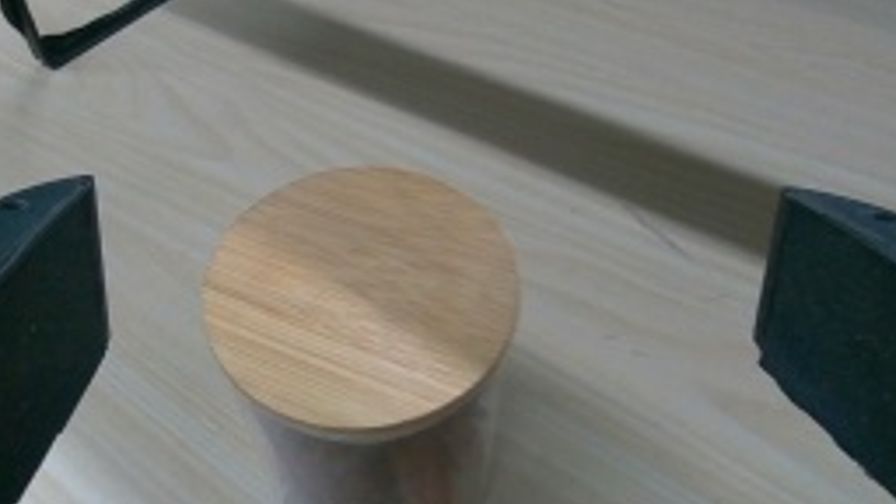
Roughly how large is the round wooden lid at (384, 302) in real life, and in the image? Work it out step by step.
Actual size ≈ 6.4 cm
Edge pixels: (204, 302), (516, 302)
Apparent size = 516 − 204 = 312 px
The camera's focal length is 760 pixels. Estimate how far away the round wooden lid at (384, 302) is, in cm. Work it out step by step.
Distance from the camera = focal length × actual size / apparent size = 760 × 6.4 / 312 = 15.6 cm
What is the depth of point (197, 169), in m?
0.317
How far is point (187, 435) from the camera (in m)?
0.232
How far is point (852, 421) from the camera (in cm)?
7.6
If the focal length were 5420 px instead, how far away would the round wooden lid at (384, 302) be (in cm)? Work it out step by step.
Distance from the camera = focal length × actual size / apparent size = 5420 × 6.4 / 312 = 111.2 cm
